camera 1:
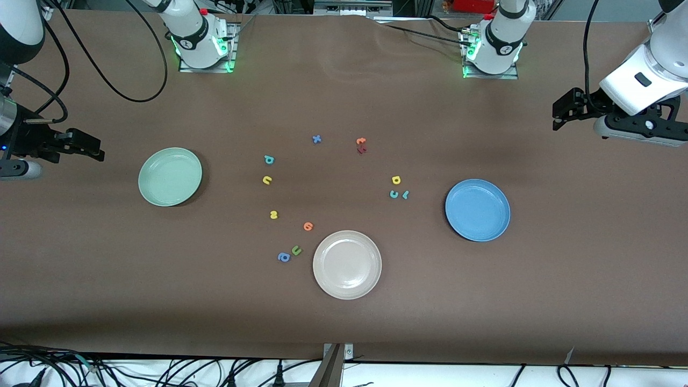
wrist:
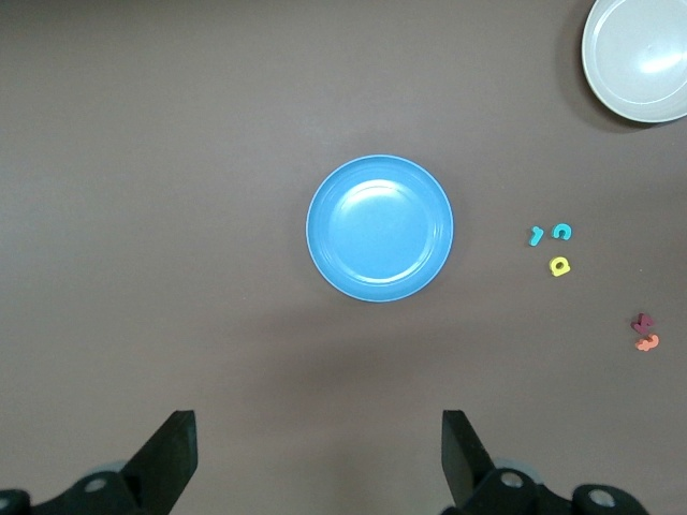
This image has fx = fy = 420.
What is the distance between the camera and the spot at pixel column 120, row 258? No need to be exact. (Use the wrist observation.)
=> 59cm.
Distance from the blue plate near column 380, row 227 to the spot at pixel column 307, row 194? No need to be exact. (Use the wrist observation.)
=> 11cm.
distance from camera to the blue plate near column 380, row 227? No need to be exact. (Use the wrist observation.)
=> 57cm.
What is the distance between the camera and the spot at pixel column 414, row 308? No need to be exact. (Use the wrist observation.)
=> 60cm.
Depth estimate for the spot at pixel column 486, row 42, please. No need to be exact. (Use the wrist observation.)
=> 55cm.
